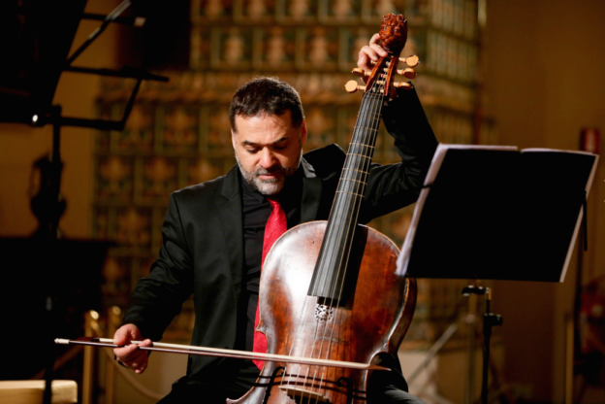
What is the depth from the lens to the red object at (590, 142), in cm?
946.1
